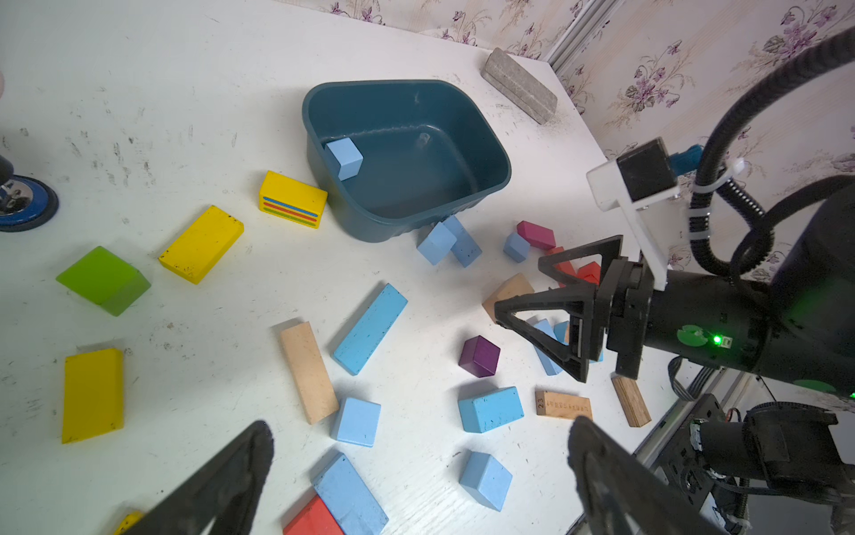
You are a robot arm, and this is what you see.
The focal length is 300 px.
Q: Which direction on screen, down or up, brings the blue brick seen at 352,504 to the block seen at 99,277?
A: up
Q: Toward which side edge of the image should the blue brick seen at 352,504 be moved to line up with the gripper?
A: right
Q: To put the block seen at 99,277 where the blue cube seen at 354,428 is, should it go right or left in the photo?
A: right
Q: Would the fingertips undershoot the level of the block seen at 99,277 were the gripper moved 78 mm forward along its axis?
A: yes
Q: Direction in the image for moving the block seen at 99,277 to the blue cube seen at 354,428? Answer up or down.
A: down
